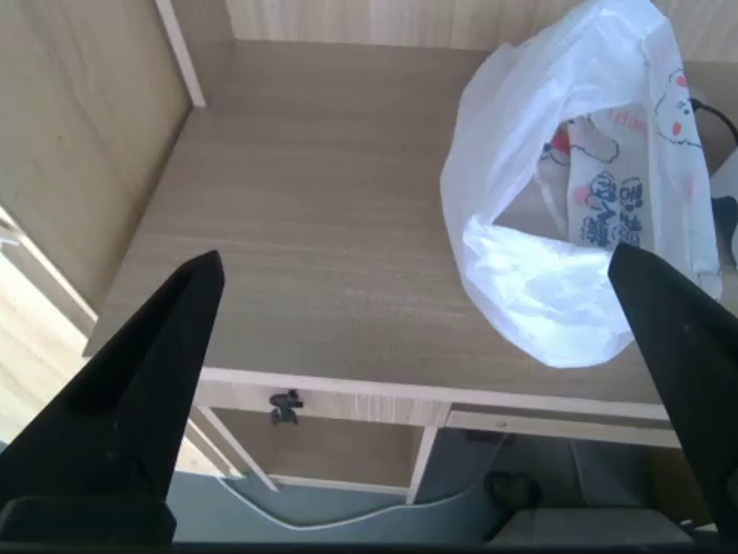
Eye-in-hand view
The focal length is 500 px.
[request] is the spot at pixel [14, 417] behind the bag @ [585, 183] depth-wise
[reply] Yes
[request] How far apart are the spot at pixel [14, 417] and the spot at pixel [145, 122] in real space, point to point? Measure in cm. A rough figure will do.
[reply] 57
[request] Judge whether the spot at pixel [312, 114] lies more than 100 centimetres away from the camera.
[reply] No
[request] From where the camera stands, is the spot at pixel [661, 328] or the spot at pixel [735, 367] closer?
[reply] spot at pixel [735, 367]
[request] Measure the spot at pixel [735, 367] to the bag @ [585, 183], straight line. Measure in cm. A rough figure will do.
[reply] 47
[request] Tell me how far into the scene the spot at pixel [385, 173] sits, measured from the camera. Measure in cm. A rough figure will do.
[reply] 54
